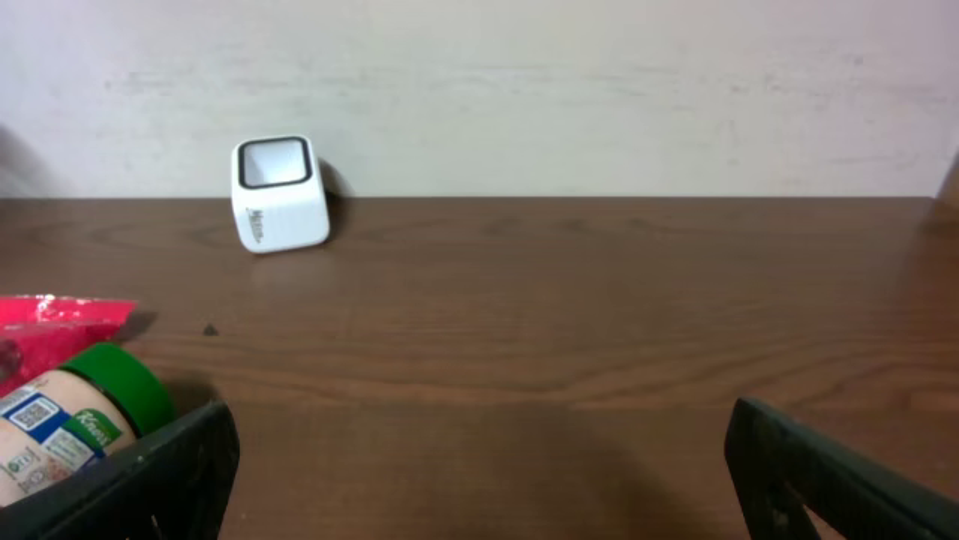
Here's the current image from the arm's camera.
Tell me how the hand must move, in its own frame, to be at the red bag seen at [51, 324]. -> 0.301 m to the left, then 0.107 m down, then 0.219 m forward
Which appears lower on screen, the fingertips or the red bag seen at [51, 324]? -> the fingertips
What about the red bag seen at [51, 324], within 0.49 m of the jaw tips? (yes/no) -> yes
